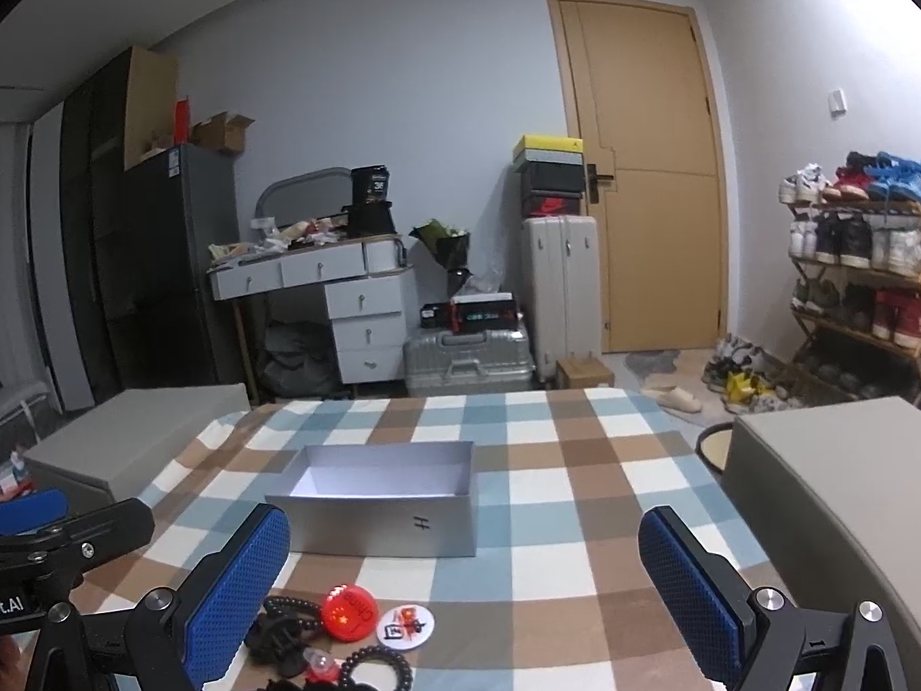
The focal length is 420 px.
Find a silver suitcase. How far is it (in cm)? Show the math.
Location: (490, 361)
Edges: (405, 364), (531, 356)
Size in the image = √((531 - 405)² + (364 - 356)²) = 126 px
Physical size ≈ 46.9 cm
Depth = focal length × physical size / size in the image = 420 × 46.9 / 126 = 156.3 cm
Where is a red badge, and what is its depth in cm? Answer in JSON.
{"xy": [348, 611], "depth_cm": 25.7}
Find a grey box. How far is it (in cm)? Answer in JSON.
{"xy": [408, 502], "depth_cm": 31.5}
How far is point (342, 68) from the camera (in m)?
1.703
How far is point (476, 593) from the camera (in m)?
0.293
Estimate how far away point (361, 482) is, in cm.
42.0
